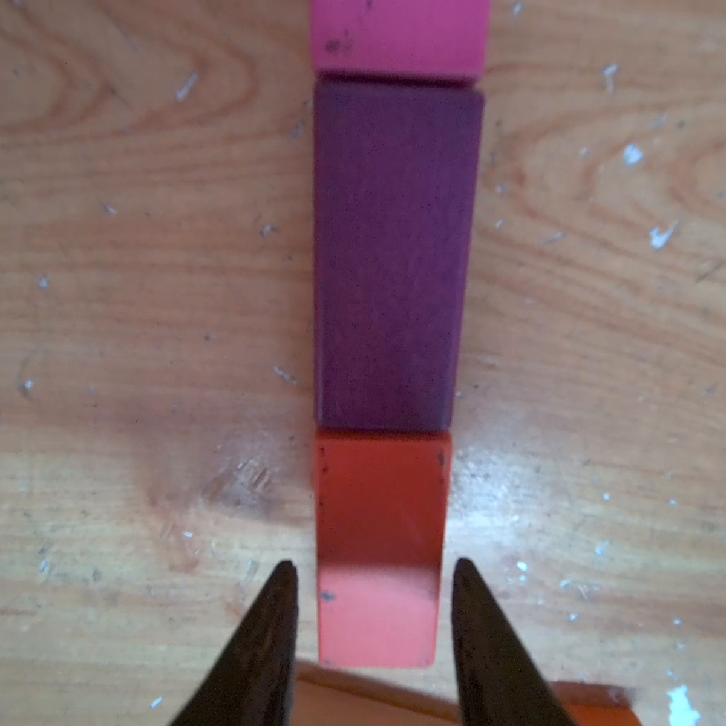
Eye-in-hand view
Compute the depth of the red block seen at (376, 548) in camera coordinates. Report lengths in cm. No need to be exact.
about 9 centimeters
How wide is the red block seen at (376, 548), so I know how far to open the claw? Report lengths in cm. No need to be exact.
about 3 centimeters
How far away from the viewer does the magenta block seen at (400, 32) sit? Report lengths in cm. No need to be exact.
about 7 centimeters
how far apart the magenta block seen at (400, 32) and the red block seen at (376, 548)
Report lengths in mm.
about 91 millimeters
